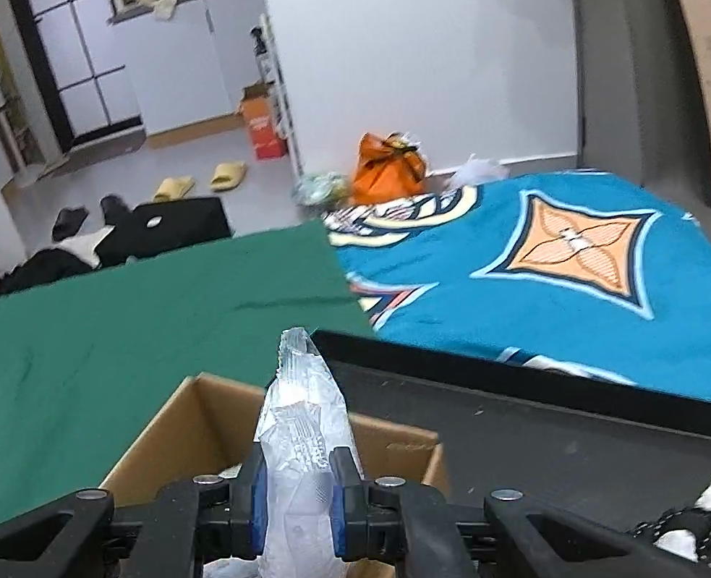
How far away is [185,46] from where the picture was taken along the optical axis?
238.5cm

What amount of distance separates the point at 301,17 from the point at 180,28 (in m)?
1.310

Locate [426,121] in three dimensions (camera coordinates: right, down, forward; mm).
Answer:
(216, -499, 1546)

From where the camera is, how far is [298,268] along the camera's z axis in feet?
1.936

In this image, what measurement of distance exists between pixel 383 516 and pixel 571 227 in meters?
0.541

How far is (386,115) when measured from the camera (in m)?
1.526

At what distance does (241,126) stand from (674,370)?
2534 millimetres

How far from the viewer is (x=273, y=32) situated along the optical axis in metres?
1.380

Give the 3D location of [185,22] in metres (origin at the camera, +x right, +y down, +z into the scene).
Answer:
(-0.795, -1.318, 2.316)

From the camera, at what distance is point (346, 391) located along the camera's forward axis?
0.419 meters

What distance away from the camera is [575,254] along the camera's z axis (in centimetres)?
52.7

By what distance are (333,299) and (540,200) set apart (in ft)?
0.937

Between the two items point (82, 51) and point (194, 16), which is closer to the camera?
point (194, 16)

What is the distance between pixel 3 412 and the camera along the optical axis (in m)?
0.463

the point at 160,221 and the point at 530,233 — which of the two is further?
the point at 160,221

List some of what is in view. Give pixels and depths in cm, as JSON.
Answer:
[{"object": "open cardboard box", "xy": [171, 435], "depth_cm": 28.2}, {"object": "shallow black tray", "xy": [612, 427], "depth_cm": 33.8}]

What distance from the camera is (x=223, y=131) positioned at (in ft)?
8.563
